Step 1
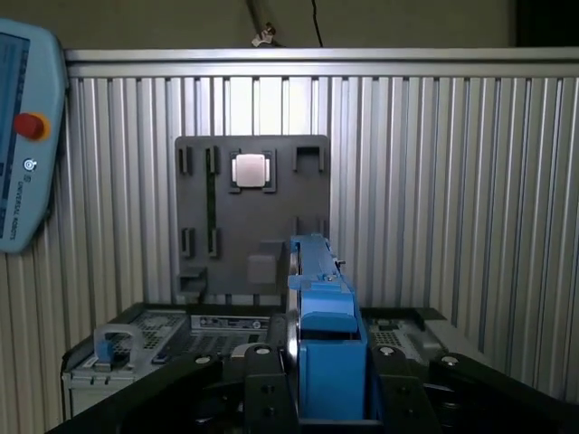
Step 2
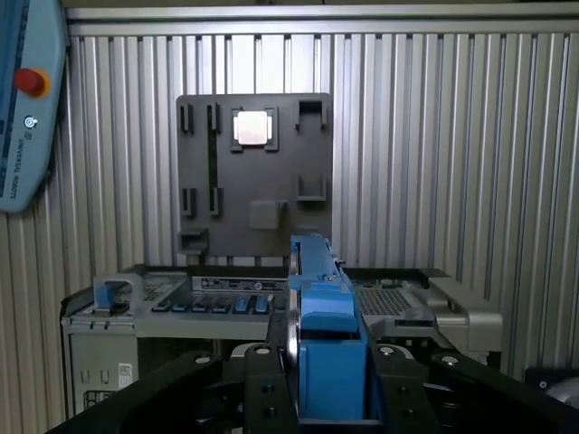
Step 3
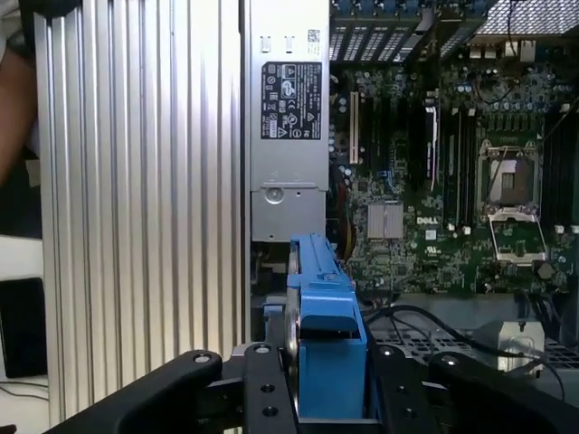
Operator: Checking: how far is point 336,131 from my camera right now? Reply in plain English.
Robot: Depth: 438mm.
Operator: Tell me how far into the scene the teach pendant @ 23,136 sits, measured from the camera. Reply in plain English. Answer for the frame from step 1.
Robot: It's about 456mm away.
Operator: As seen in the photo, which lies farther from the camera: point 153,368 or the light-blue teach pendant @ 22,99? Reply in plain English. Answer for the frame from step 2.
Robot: Farther: the light-blue teach pendant @ 22,99
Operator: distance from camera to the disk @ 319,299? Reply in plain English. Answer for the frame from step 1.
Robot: That's 122mm.
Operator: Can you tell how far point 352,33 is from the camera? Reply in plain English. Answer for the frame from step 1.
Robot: Roughly 1092mm.
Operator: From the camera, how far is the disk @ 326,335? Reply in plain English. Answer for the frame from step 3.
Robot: Estimated at 117mm.
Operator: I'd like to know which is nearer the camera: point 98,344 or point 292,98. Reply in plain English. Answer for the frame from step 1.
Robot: Point 98,344 is in front.
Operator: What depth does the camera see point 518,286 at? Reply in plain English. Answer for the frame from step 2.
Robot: Somewhere near 489mm.
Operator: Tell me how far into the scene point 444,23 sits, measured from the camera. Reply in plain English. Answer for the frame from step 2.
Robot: Point 444,23 sits about 459mm away.
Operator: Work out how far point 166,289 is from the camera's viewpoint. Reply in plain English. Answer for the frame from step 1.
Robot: About 506mm.
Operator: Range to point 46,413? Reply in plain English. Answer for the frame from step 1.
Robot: It's about 531mm away.
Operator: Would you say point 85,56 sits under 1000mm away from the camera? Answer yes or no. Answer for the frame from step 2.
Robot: Yes
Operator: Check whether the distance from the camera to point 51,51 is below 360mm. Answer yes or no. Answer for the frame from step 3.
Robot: No
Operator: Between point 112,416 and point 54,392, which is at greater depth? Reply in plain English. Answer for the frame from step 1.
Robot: point 54,392
